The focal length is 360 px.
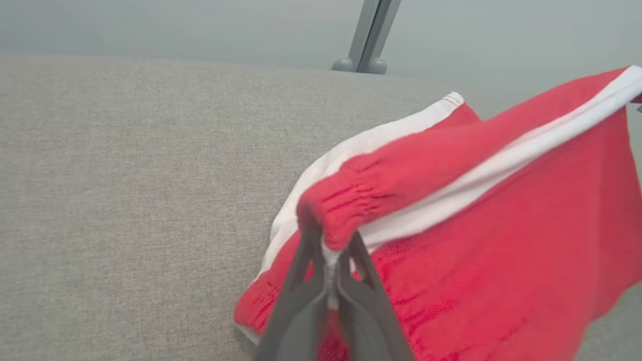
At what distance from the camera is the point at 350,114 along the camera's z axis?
0.313 m

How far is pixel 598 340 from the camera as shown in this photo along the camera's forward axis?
19.8cm

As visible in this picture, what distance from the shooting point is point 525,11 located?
721 millimetres

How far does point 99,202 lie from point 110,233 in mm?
22

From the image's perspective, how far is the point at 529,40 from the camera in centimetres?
77.5

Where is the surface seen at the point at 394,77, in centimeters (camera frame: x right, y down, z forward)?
(8.1, -11.2, 40.2)

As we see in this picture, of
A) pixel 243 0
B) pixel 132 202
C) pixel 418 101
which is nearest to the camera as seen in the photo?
pixel 132 202

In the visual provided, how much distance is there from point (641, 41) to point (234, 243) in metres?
1.136

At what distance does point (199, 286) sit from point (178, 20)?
0.505 m

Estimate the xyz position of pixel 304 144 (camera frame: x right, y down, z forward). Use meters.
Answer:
(-0.012, -0.025, 0.265)

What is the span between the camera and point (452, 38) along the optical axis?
727 millimetres

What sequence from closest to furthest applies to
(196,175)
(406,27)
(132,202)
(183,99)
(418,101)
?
(132,202), (196,175), (183,99), (418,101), (406,27)

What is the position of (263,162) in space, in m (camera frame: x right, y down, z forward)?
(-0.038, -0.012, 0.241)

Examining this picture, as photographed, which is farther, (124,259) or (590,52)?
(590,52)

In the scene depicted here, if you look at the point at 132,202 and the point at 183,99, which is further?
the point at 183,99

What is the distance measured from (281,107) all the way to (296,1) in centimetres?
36.5

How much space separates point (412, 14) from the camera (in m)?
0.671

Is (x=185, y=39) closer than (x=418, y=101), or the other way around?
(x=418, y=101)

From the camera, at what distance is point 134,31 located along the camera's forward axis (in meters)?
0.549

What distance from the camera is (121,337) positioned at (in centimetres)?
14.6

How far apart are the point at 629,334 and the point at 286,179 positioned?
0.785 ft

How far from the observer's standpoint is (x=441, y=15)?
68.6cm

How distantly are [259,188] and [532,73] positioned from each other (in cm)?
86.5
